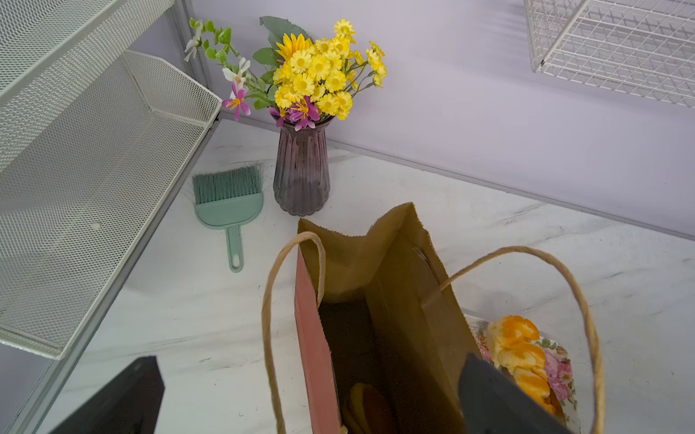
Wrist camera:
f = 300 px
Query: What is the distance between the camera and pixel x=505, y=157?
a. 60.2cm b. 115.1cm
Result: a.
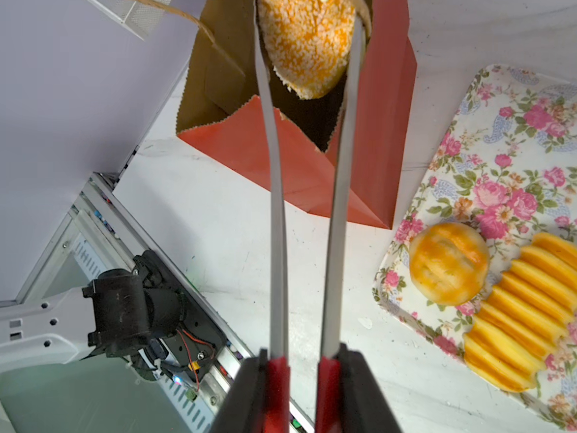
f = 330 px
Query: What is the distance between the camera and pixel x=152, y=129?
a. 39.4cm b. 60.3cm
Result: b.
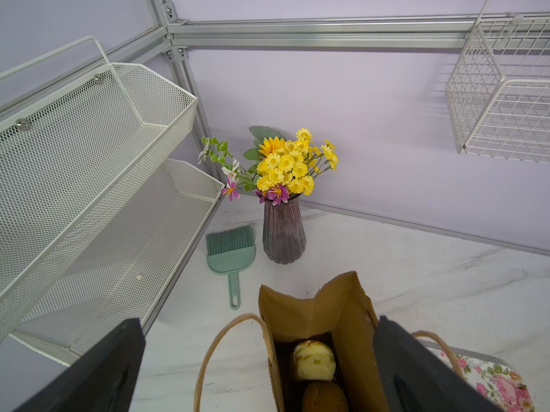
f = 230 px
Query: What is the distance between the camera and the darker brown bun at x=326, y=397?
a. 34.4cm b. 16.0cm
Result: a.
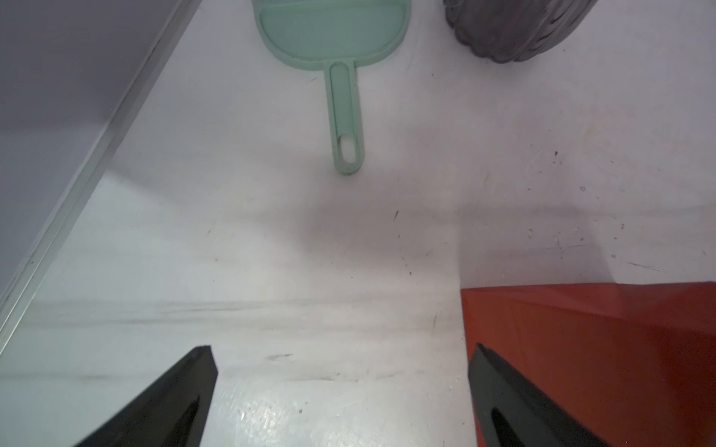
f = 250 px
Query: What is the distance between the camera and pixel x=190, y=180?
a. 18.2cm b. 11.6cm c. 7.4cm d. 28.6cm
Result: a.
